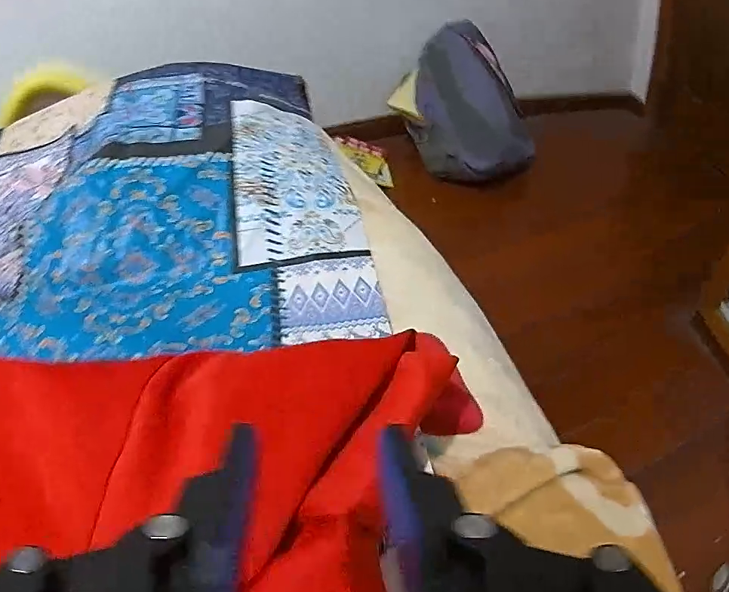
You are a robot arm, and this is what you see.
Is pixel (621, 304) in front of pixel (623, 170), as seen from the camera? (yes/no)
Yes
Say the depth of pixel (536, 377). Tell me briefly.
The estimated depth of pixel (536, 377) from the camera is 34 inches.
Depth to pixel (546, 90), please. Tell me briefly.
Relative to the camera, pixel (546, 90) sits at a depth of 60 inches.
Depth check: which is nearer the camera, pixel (47, 396) or pixel (272, 211)? Tell me briefly.
In the comparison between pixel (47, 396) and pixel (272, 211), the closer to the camera is pixel (47, 396).
